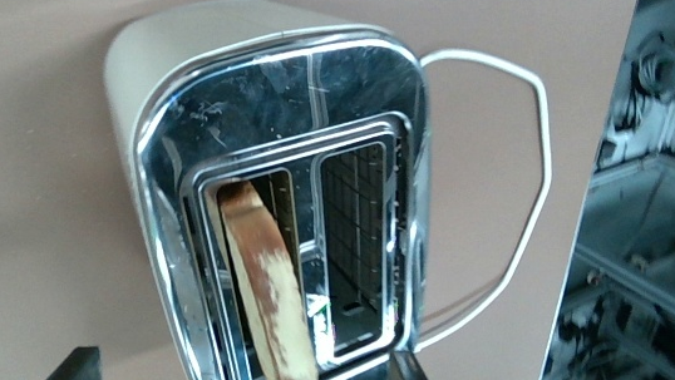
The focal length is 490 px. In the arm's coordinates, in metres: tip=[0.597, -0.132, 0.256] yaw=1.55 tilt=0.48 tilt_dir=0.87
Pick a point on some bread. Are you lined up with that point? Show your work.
Bread: at (260, 260)
Where the gripper would land: (196, 253)
Error right in the image ≈ 0.019 m
Error up in the image ≈ 0.013 m
Image right, in the arm's axes = (cos(yaw), sin(yaw)) = (cos(1.55), sin(1.55)) = (0.021, 1.000)
Image up, in the arm's axes = (-sin(yaw), cos(yaw)) = (-1.000, 0.021)
Move = error right × image right + error up × image up = 0.019 × (0.021, 1.000) + 0.013 × (-1.000, 0.021) = (-0.013, 0.019) m
Goal = tip + move = (0.597, -0.132) + (-0.013, 0.019) = (0.584, -0.113) m
Distance to move = √((-0.013)² + 0.019²) = 0.023 m
Lined up (within 0.02 m)? 0.023 ≥ 0.02, so no
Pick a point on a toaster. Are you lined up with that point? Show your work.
Toaster: at (299, 103)
Where the gripper would land: (196, 253)
Error right in the image ≈ 0.050 m
Error up in the image ≈ 0.067 m
Image right, in the arm's axes = (cos(yaw), sin(yaw)) = (cos(1.55), sin(1.55)) = (0.021, 1.000)
Image up, in the arm's axes = (-sin(yaw), cos(yaw)) = (-1.000, 0.021)
Move = error right × image right + error up × image up = 0.050 × (0.021, 1.000) + 0.067 × (-1.000, 0.021) = (-0.066, 0.051) m
Goal = tip + move = (0.597, -0.132) + (-0.066, 0.051) = (0.531, -0.081) m
Distance to move = √((-0.066)² + 0.051²) = 0.083 m
Lined up (within 0.02 m)? 0.083 ≥ 0.02, so no
